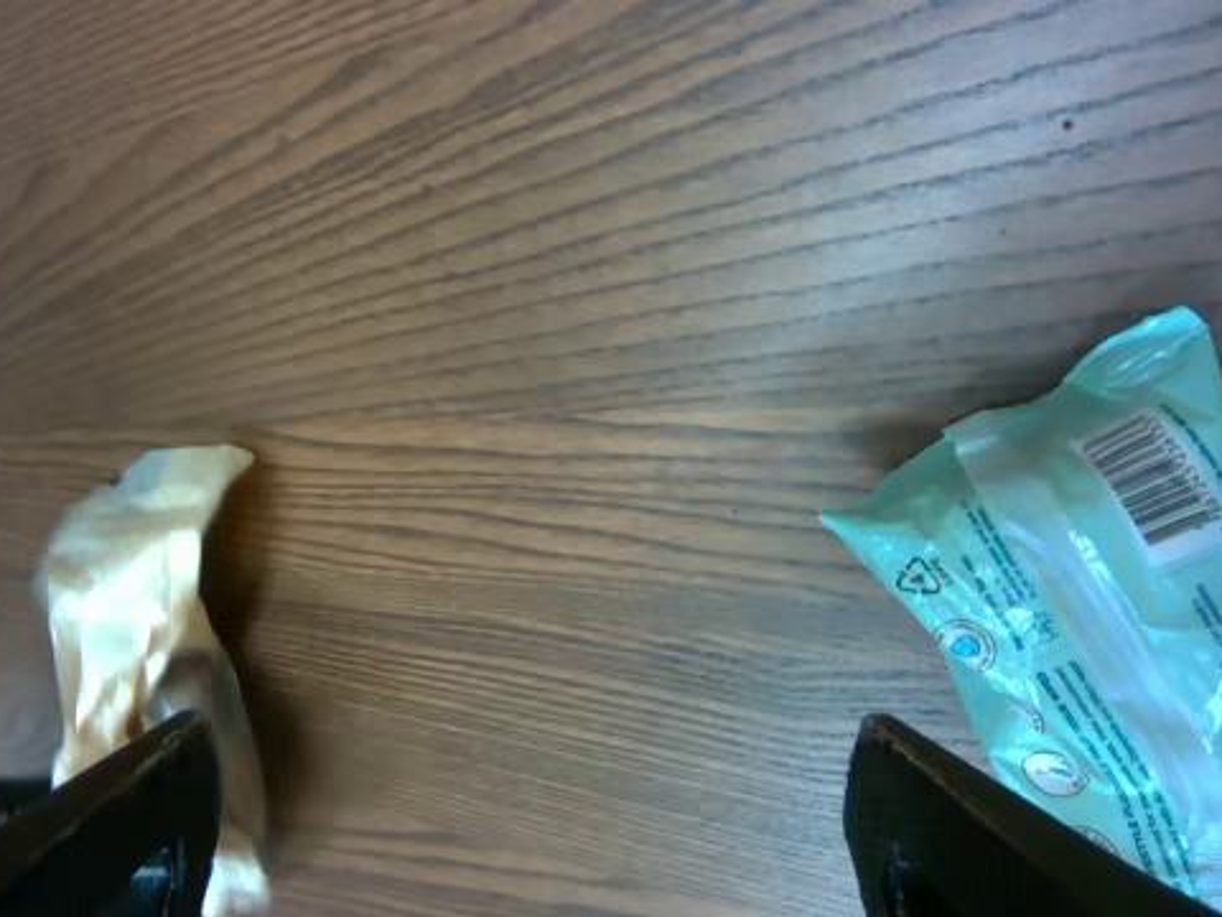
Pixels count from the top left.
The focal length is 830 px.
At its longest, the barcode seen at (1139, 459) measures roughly 2.4 cm.
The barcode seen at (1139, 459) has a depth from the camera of 16.2 cm.
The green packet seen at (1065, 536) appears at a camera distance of 16.9 cm.
